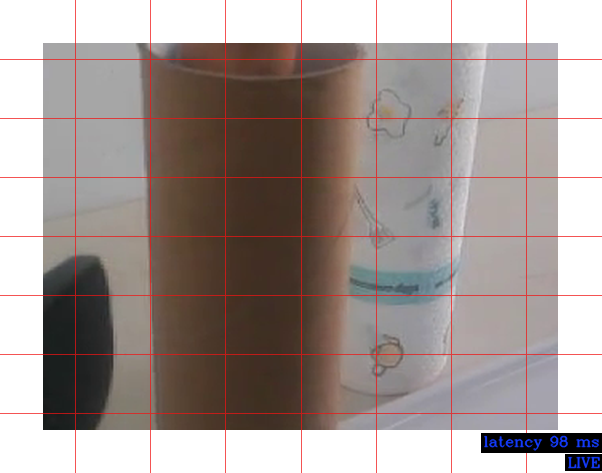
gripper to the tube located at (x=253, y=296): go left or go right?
left
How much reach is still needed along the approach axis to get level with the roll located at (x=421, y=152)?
Estimated 26.5 cm.
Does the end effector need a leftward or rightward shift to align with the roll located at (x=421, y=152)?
The roll located at (x=421, y=152)? right.
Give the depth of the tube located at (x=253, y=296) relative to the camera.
Roughly 16.8 cm.
